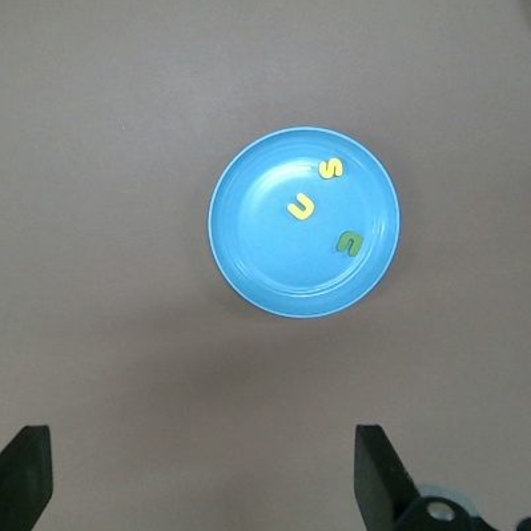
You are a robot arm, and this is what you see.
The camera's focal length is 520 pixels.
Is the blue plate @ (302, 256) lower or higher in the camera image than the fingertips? Higher
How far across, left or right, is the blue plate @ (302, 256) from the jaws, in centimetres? Right 8.0 centimetres
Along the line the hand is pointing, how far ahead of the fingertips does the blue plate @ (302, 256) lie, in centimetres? About 38.9 centimetres
